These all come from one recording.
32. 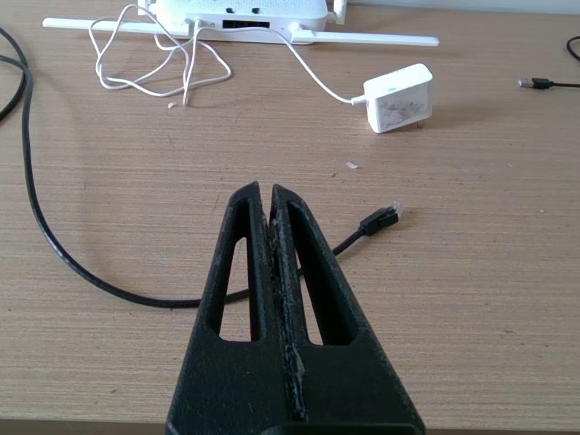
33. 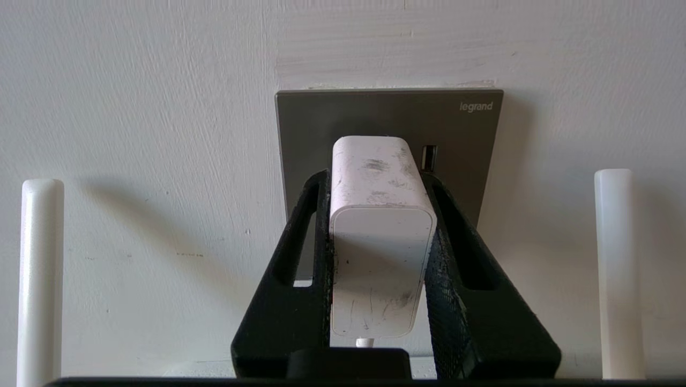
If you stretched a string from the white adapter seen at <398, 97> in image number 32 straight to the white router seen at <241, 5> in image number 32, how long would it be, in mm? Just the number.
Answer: 245
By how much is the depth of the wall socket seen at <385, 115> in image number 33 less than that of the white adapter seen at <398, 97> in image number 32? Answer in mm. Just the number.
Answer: 287
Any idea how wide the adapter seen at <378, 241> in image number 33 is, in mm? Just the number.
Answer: 29
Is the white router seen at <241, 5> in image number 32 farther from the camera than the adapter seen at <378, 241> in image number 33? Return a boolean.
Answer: true
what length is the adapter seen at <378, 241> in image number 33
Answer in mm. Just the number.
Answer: 70
